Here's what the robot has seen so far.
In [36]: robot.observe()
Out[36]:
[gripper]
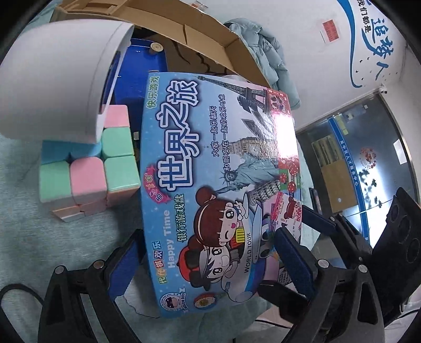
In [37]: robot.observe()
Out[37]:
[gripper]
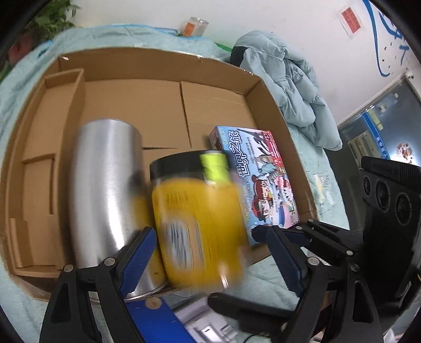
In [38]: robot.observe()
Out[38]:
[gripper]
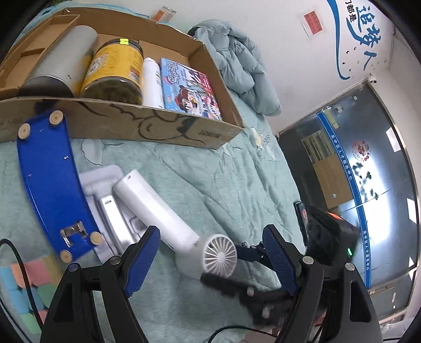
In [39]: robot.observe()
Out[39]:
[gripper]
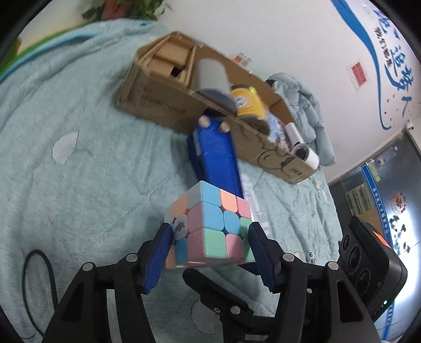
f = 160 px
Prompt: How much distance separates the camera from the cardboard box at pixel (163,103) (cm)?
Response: 20.0 cm.

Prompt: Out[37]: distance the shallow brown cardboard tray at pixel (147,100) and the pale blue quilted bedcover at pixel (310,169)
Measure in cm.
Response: 47.7 cm.

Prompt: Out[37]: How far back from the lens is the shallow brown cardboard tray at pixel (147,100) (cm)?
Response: 25.4 cm.

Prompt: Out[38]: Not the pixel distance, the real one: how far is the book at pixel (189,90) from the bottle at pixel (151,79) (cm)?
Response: 9.0 cm.

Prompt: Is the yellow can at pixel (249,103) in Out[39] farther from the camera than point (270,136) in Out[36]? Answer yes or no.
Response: Yes.

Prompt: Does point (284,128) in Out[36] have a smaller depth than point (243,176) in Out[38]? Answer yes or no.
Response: Yes.

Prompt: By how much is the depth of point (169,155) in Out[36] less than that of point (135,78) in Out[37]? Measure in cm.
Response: 16.4 cm.

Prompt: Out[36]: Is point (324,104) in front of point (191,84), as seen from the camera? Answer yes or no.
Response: No.

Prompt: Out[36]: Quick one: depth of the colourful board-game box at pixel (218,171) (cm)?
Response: 10.2 cm.

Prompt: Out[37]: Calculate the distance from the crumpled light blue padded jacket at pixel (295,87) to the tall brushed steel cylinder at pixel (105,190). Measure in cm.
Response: 52.6 cm.

